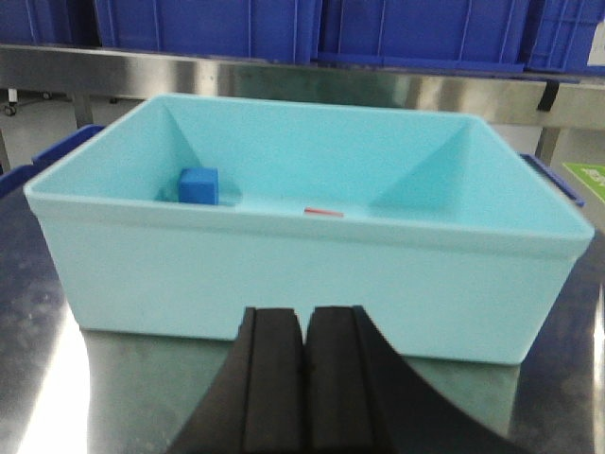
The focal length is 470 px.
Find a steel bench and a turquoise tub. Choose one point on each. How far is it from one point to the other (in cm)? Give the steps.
Steel bench: at (56, 360), depth ≈ 28.7 cm
Turquoise tub: at (283, 273), depth ≈ 27.7 cm
Gap across the image ≈ 14.9 cm
Depth gap = 28.7 - 27.7 = 1.0 cm
Distance = sqrt(gap across the image^2 + depth gap^2) = sqrt(14.9^2 + 1.0^2) = 14.9 cm
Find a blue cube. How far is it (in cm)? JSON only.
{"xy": [200, 185], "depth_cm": 44.1}
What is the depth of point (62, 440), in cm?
24.0
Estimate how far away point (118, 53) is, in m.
0.64
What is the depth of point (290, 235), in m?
0.26
